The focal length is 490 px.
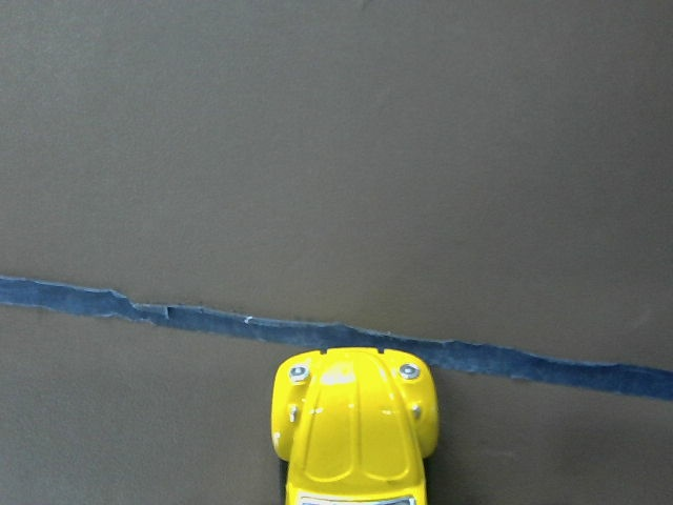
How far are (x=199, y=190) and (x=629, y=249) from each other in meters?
0.139

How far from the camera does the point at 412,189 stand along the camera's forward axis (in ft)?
0.512

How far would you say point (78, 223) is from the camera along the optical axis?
0.515 feet

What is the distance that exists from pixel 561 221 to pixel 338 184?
72mm

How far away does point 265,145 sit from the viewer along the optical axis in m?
0.156

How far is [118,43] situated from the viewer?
0.510 feet

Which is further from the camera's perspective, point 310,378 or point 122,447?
point 122,447

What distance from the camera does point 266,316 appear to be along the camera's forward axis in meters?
0.157

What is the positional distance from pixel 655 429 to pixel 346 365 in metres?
0.105

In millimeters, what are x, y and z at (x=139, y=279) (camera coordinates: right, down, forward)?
(-64, 8, 157)

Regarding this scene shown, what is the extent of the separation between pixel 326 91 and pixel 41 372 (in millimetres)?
129

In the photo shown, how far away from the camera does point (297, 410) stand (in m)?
0.136

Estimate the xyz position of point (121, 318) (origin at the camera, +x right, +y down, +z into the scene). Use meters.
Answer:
(-0.069, 0.020, 0.158)

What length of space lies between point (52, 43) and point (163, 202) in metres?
0.062

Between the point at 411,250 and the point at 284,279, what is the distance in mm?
42

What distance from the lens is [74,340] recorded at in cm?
15.8

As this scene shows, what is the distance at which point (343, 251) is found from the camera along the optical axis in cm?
15.7

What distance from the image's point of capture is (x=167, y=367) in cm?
15.8

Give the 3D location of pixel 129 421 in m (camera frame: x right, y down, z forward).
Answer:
(-0.067, 0.054, 0.159)
